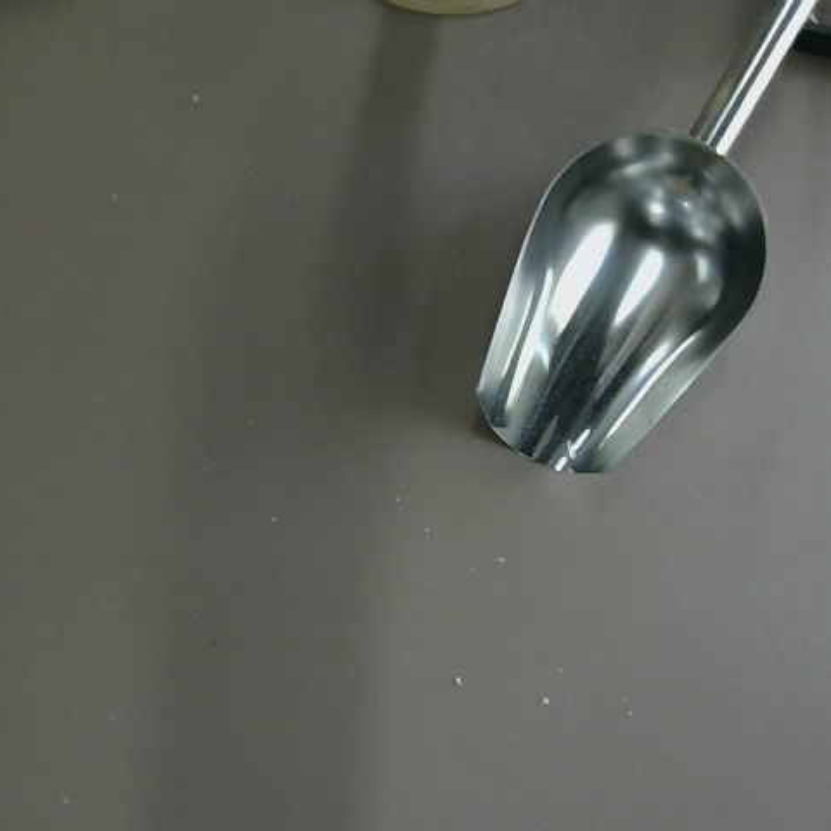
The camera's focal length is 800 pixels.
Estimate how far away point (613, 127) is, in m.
0.375
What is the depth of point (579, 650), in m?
0.361
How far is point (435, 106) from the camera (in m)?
0.368
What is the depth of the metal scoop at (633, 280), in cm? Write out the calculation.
Physical size ~ 20.2 cm
Edges: (552, 465), (729, 66)
Size in the image = sqrt((729 - 552)**2 + (465 - 66)**2) = 436 px
Distance = focal length * physical size / size in the image = 800 * 20.2 / 436 = 37.1 cm
